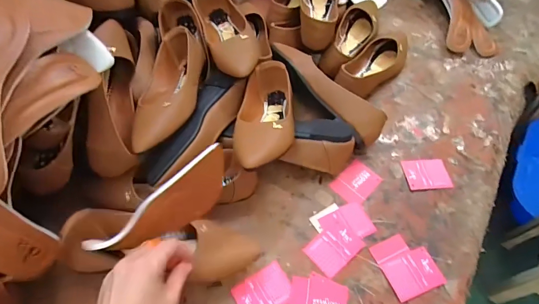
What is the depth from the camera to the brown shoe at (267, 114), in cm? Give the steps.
Opposite edges: (264, 62), (264, 164)
Actual size across the line of sight: about 16.2 cm
Size in the image = 164 - 62 = 102 px
Focal length: about 340 px
Depth = focal length * actual size / size in the image = 340 * 16.2 / 102 = 54.0 cm
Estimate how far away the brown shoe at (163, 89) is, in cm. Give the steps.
Opposite edges: (184, 27), (135, 153)
Actual size across the line of sight: about 21.5 cm
Size in the image = sqrt((184 - 135)^2 + (153 - 27)^2) = 135 px
Depth = focal length * actual size / size in the image = 340 * 21.5 / 135 = 54.1 cm
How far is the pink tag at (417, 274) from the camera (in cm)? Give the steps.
Opposite edges: (390, 285), (434, 262)
Actual size across the line of sight: about 6.9 cm
Size in the image = sqrt((434 - 390)^2 + (285 - 262)^2) = 50 px
Depth = focal length * actual size / size in the image = 340 * 6.9 / 50 = 46.9 cm
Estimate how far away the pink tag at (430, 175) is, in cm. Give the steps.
Opposite edges: (400, 161), (453, 186)
Actual size across the line of sight: about 9.6 cm
Size in the image = sqrt((453 - 400)^2 + (186 - 161)^2) = 59 px
Depth = focal length * actual size / size in the image = 340 * 9.6 / 59 = 55.3 cm
